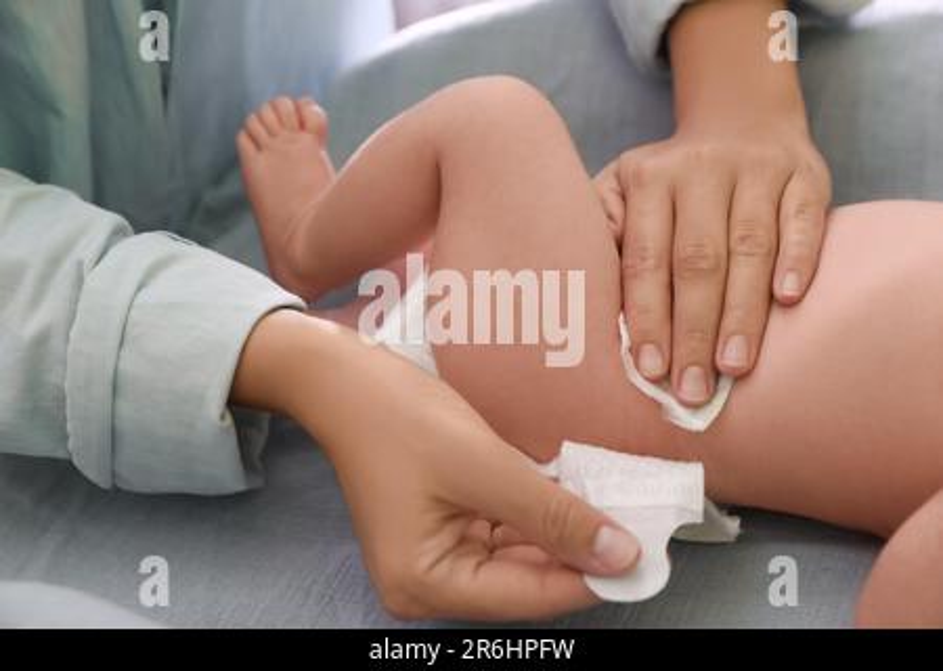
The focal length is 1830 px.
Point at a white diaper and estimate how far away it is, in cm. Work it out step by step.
Location: (608, 470)
Opposite edges: (399, 307), (730, 542)
Apparent size = sqrt((730 - 399)**2 + (542 - 307)**2) = 406 px
Physical size ~ 16.0 cm
Distance = focal length * physical size / apparent size = 1830 * 16.0 / 406 = 72.1 cm
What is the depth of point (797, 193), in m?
0.79
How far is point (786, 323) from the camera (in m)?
0.75
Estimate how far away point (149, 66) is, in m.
0.86
